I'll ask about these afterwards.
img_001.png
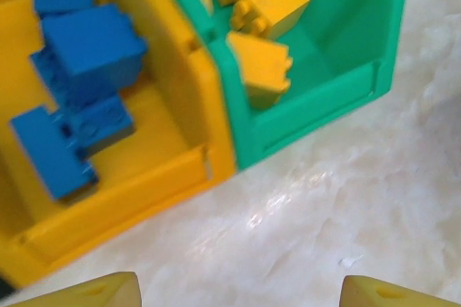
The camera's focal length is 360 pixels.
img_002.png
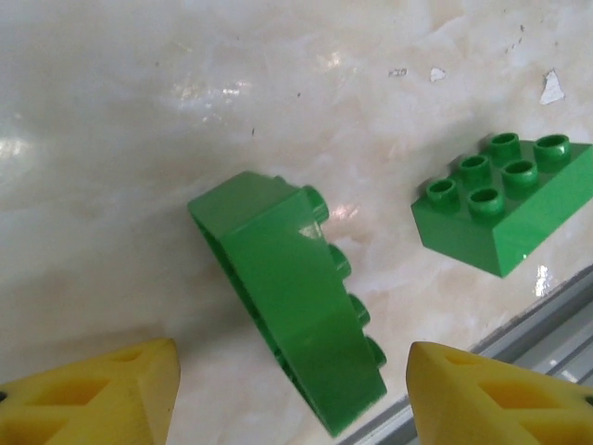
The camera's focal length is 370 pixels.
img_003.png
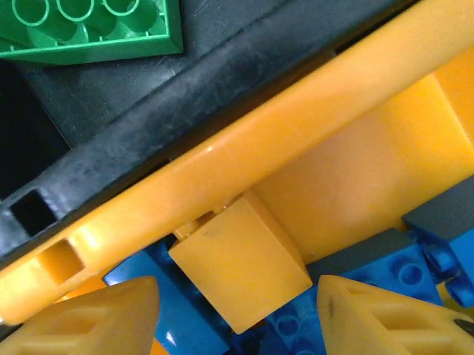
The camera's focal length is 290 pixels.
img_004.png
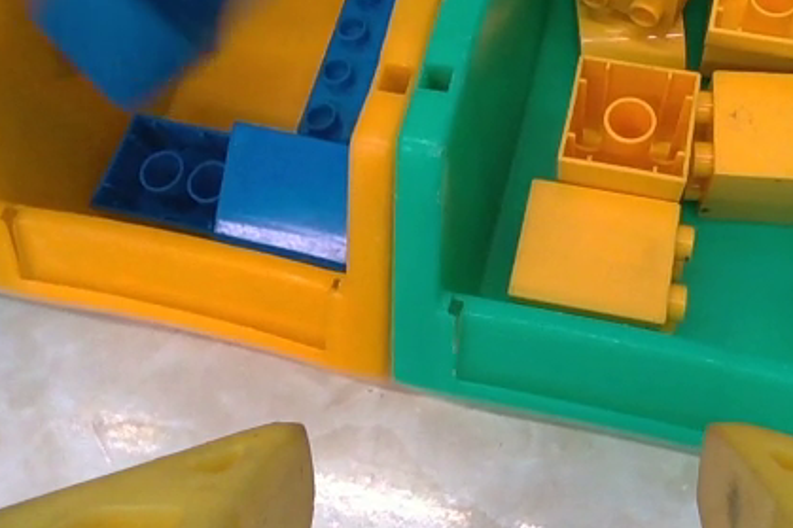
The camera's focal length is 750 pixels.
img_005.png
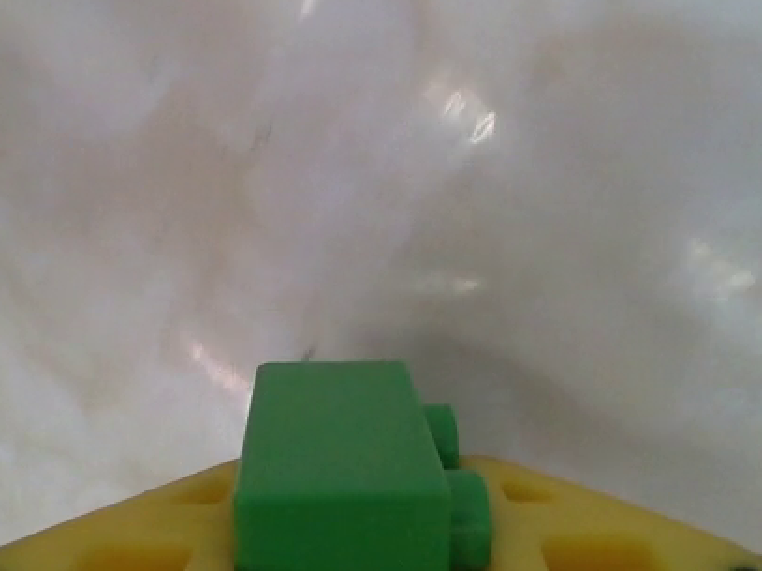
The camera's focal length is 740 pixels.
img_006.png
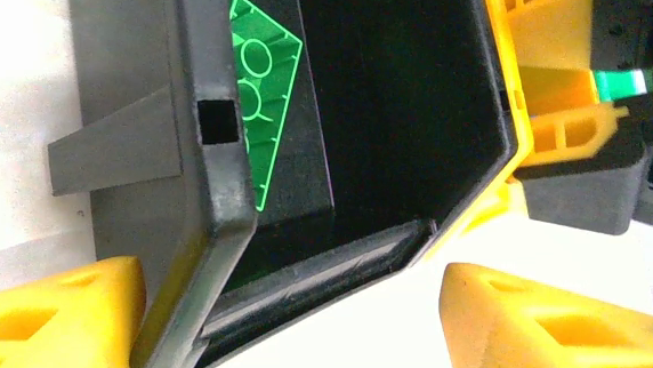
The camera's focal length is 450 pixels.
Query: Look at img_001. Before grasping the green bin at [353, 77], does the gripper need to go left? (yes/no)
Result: No
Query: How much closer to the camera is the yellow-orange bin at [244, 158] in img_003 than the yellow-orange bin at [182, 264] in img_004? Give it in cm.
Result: 13.7 cm
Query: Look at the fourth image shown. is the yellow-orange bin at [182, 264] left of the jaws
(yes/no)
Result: Yes
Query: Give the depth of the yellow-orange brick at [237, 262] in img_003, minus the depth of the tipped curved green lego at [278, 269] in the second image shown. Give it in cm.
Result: 2.2 cm
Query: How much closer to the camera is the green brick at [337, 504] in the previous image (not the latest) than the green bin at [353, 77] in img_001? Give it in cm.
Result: 15.2 cm
